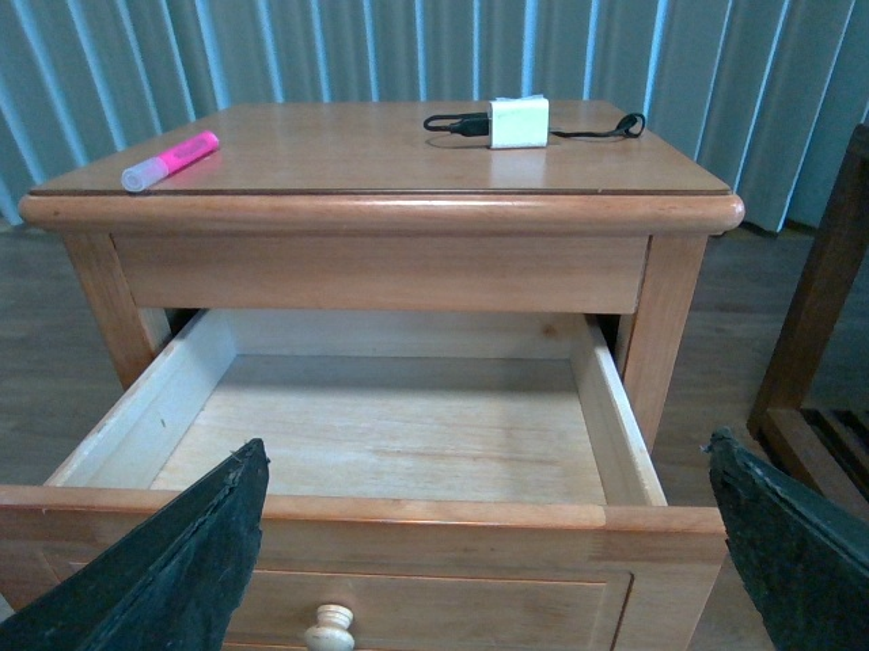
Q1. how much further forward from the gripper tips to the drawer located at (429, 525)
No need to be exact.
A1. 9 cm

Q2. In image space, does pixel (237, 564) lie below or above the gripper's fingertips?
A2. below

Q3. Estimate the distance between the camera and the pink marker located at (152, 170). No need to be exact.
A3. 37 cm

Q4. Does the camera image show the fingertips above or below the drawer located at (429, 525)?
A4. above

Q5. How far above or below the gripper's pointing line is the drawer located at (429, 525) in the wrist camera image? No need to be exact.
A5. 13 cm down

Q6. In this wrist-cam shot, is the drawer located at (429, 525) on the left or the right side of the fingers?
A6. left

